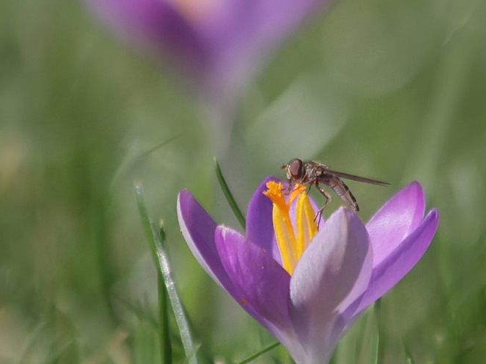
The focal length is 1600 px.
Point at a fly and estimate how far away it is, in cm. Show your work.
Position in the image: (325, 180)
Edge pixels: (280, 167), (386, 186)
Size in pixels = √((386 - 280)² + (186 - 167)²) = 108 px
Actual size ≈ 1.1 cm
Distance from the camera = focal length · actual size / size in pixels = 1600 · 1.1 / 108 = 16.3 cm
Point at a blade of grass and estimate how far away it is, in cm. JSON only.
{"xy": [179, 319], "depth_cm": 14.9}
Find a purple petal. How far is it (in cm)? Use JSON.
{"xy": [280, 7], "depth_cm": 20.3}
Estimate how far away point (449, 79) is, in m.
0.199
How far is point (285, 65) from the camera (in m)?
0.259
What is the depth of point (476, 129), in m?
0.228
